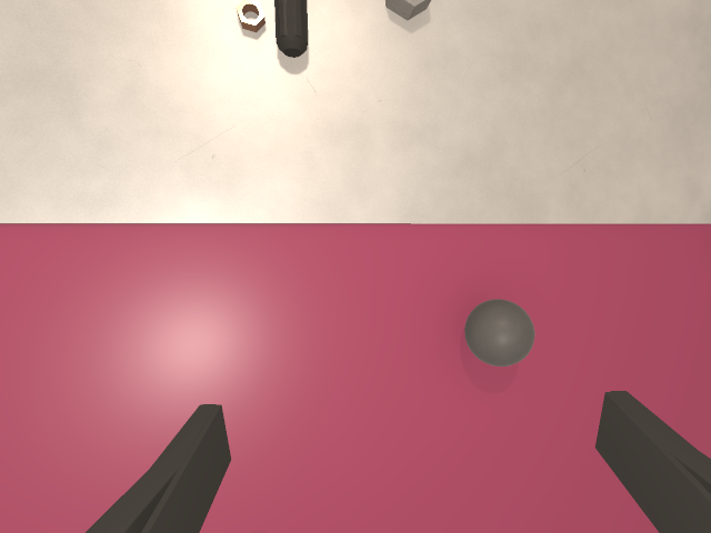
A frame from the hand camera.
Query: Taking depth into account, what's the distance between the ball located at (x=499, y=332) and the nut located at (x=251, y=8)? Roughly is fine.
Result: The ball located at (x=499, y=332) and the nut located at (x=251, y=8) are 222 mm apart.
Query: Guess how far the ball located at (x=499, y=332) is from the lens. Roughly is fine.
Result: Looking through the camera, the ball located at (x=499, y=332) is about 205 mm away.
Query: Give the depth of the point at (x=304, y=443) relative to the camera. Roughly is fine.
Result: In camera coordinates, the point at (x=304, y=443) has a depth of 224 mm.
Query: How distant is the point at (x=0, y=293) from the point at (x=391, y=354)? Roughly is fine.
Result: Taking depth into account, the point at (x=391, y=354) and the point at (x=0, y=293) are 205 mm apart.
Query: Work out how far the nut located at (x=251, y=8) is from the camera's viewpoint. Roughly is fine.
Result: In camera coordinates, the nut located at (x=251, y=8) has a depth of 209 mm.
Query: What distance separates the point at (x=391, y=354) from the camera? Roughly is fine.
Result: The photo places the point at (x=391, y=354) at a depth of 233 mm.
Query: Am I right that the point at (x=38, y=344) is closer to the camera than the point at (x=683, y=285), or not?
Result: Yes
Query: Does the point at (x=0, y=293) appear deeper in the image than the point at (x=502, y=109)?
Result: No
